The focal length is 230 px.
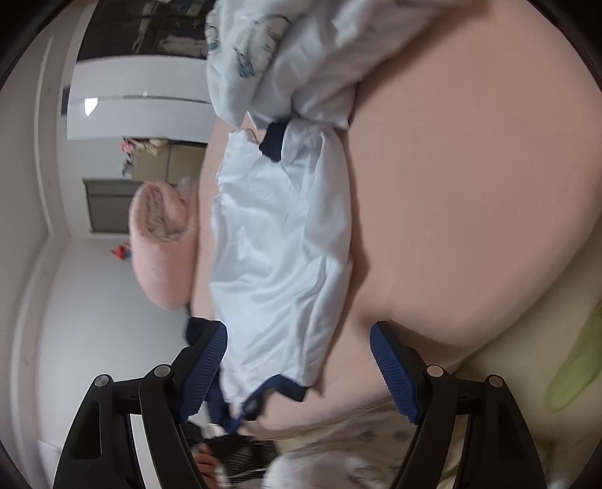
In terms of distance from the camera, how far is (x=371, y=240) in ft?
0.404

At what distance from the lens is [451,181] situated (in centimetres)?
7.8

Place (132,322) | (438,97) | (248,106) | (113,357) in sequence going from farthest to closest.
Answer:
(132,322) > (113,357) > (248,106) > (438,97)

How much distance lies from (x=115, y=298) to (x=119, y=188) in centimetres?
125.5

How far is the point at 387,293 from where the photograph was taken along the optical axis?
11.2 cm

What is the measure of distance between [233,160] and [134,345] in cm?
235.1

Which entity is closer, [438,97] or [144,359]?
[438,97]

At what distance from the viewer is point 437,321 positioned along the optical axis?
0.087m

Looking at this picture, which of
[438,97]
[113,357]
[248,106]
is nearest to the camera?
[438,97]

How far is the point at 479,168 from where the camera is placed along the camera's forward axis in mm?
64

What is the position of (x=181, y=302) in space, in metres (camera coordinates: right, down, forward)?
(-0.693, 0.215, 1.234)

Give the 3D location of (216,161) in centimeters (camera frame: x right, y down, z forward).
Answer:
(-28.0, -34.2, 69.3)

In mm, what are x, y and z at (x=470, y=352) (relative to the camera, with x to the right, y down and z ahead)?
(74, 38, 78)

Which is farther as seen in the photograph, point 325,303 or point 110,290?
point 110,290

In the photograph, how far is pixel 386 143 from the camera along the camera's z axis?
0.360ft

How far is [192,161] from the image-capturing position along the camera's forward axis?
5.981 feet

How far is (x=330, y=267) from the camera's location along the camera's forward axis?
13.9 centimetres

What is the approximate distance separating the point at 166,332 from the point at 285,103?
99.85 inches

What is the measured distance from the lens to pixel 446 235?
0.271 feet

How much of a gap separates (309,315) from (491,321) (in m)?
0.113

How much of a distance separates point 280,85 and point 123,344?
2597 mm

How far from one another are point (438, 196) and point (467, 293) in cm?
4.1

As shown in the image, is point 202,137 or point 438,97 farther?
point 202,137
